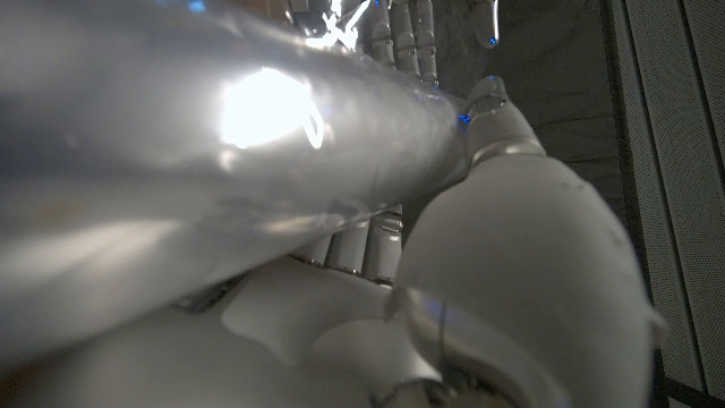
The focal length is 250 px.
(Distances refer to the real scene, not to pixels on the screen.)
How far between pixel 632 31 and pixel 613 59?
79.6cm

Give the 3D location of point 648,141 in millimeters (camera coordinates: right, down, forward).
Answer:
(1168, -275, 1044)

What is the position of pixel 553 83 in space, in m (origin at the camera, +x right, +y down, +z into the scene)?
(0.483, -0.310, 0.652)

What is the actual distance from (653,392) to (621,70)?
29.32 inches

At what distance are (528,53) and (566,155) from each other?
0.265 meters

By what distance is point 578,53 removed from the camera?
2.162ft

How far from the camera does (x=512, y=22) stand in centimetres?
66.3

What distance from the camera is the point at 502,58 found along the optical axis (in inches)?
25.80

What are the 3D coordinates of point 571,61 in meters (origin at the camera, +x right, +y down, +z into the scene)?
(0.534, -0.365, 0.657)

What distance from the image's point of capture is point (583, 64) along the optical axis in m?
0.657

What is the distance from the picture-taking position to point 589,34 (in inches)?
26.11

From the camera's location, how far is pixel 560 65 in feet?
2.152

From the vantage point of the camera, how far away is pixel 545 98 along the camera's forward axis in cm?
64.9

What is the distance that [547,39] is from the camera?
0.660 m

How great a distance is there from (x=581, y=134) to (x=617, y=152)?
0.101 meters

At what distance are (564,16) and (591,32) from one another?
8.1cm

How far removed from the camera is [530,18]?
2.178 feet
